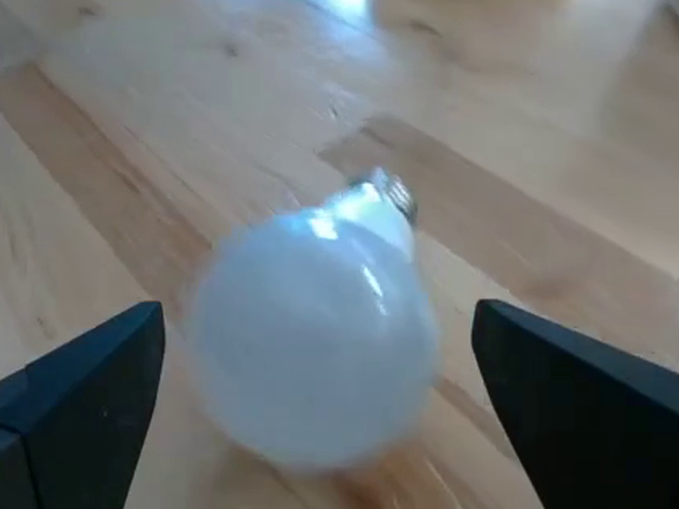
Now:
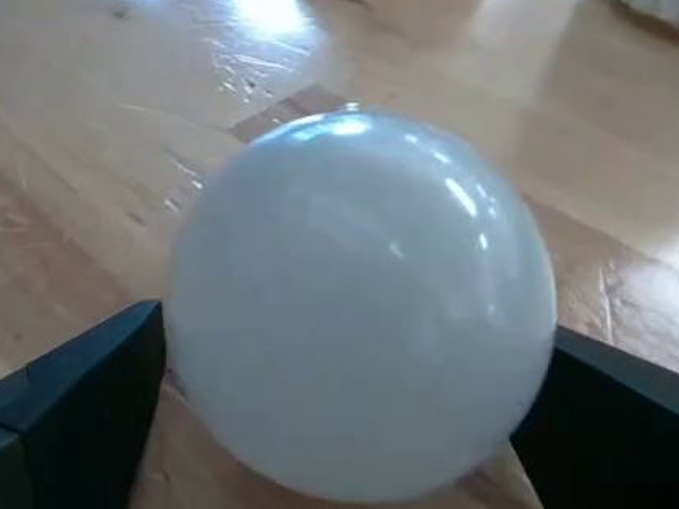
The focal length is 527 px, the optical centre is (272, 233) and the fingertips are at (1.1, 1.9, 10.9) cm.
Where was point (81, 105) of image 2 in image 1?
[205, 132]
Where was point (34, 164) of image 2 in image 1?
[174, 179]
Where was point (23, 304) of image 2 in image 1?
[173, 276]
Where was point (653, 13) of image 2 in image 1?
out of view
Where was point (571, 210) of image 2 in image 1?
[610, 234]
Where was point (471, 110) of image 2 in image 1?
[524, 133]
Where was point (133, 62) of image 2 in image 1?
[243, 93]
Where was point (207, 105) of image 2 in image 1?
[301, 131]
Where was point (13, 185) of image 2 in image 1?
[162, 195]
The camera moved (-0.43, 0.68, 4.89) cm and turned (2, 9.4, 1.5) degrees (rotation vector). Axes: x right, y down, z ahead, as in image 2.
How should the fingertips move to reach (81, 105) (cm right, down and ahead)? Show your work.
Match in image 1: (205, 132)
Lens distortion: small
Corrected for the turn = (205, 132) rotated by (-2, -9.4, -1.5) degrees = (113, 151)
Parallax in y = 151 − 105 = 46 px
Pixels from centre = 151 − 233 = -82 px
Depth = (focal length × move down − pixels from centre × move ahead) ÷ parallax = (527 × 0.68 − (-82) × 4.89) ÷ 46 = (358.36 − (-400.98)) ÷ 46 = 759.34 ÷ 46 = 16.5 cm
Right of the camera = (x − centre x) × depth ÷ focal length = (81 − 272) × 16.5 ÷ 527 = -6.0 cm
Down from the camera = (y − centre y) × depth ÷ focal length = (105 − 233) × 16.5 ÷ 527 = -4.0 cm
From the fingertips = (right, down, depth) − fingertips = (-6.0, -4.0, 16.5) − (1.1, 1.9, 10.9) = (-7.1, -5.9, 5.6) cm
Would closing now pinch that exact spot? no
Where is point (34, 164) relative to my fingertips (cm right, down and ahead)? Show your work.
Match in image 1: (174, 179)
Lens distortion: small
Corrected for the turn = (174, 179) rotated by (-2, -9.4, -1.5) degrees = (80, 199)
Parallax in x = 80 − 34 = 46 px
Pixels from centre = 80 − 272 = -192 px
Depth = (focal length × move right − pixels from centre × move ahead) ÷ parallax = (527 × (-0.43) − (-192) × 4.89) ÷ 46 = (-226.61 − (-938.88)) ÷ 46 = 712.27 ÷ 46 = 15.5 cm
Right of the camera = (x − centre x) × depth ÷ focal length = (34 − 272) × 15.5 ÷ 527 = -7.0 cm
Down from the camera = (y − centre y) × depth ÷ focal length = (164 − 233) × 15.5 ÷ 527 = -2.0 cm
From the fingertips = (right, down, depth) − fingertips = (-7.0, -2.0, 15.5) − (1.1, 1.9, 10.9) = (-8.1, -3.9, 4.6) cm
Would closing now pinch that exact spot? no
